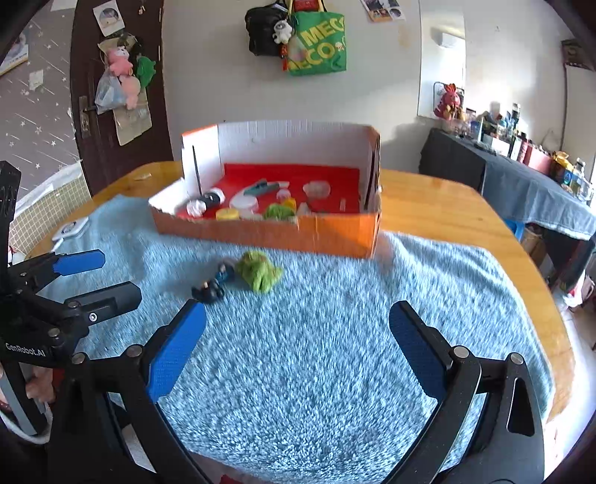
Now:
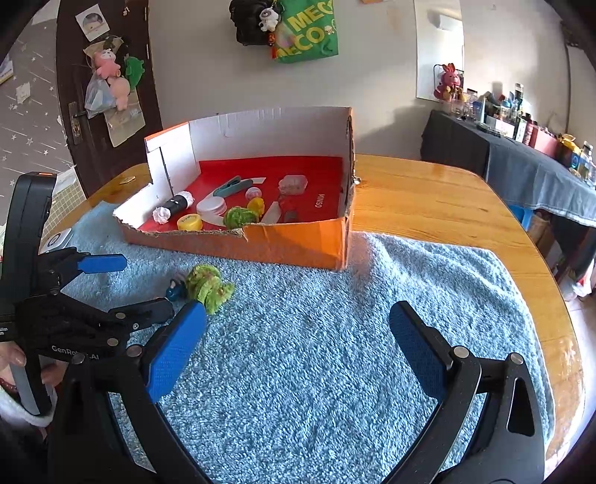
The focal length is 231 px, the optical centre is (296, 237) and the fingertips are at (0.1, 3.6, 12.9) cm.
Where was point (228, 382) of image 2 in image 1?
[287, 348]
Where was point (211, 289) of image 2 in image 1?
[267, 269]
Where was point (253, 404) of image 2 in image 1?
[312, 365]
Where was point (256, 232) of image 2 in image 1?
[307, 222]
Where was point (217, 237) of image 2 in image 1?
[269, 225]
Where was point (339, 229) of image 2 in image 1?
[373, 222]
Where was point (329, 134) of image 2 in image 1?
[350, 147]
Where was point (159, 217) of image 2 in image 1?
[194, 211]
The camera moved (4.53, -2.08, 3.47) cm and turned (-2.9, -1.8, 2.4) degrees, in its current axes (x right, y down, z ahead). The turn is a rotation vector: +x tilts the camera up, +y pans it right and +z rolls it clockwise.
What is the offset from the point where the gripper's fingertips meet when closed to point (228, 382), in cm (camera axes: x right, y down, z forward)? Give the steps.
Same point in image 1: (287, 348)
Lens distortion: too large to triangulate
Depth by eye ≈ 12.4 cm
Right of the camera ≈ -4.4 cm
Down from the camera ≈ 9.4 cm
From the fingertips = (right, down, depth) - fingertips = (-4.4, 9.4, 12.4) - (0.1, 3.6, 12.9) = (-4.5, 5.8, -0.5) cm
Between the fingers? no
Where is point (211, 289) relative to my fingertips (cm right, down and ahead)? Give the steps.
Same point in image 1: (267, 269)
Lens distortion: too large to triangulate
Depth by eye ≈ 16.1 cm
Right of the camera ≈ -6.4 cm
Down from the camera ≈ 3.9 cm
From the fingertips = (right, down, depth) - fingertips = (-6.4, 3.9, 16.1) - (0.1, 3.6, 12.9) = (-6.5, 0.3, 3.2) cm
Between the fingers? no
